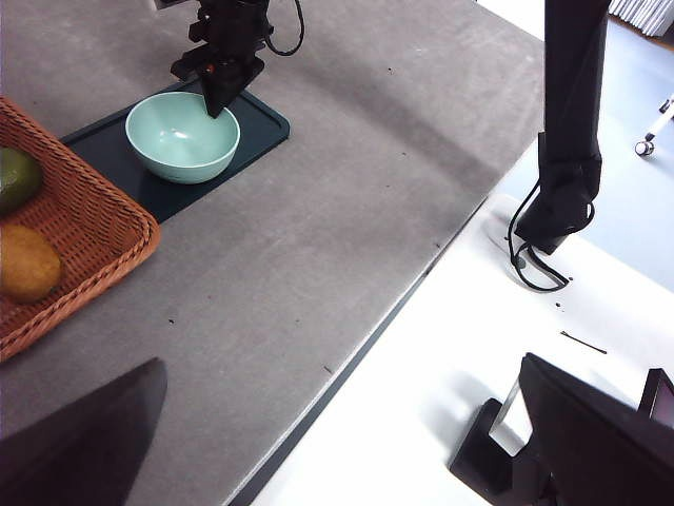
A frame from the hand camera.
Operator: distance from the golden fruit at x=26, y=264 to point x=225, y=481? Measure in cm. Reply in plain English.
Robot: A string stretched from the golden fruit at x=26, y=264 to point x=225, y=481 would measure 24.6 cm.
Operator: distance from point x=451, y=261 to point x=311, y=217? Measure in cm. Reply in plain English.
Robot: A string stretched from point x=451, y=261 to point x=311, y=217 would measure 17.8 cm.
Operator: distance from point x=265, y=279 to point x=558, y=108? Measure in cm. Reply in plain English.
Robot: A string stretched from point x=265, y=279 to point x=558, y=108 would measure 35.7 cm.
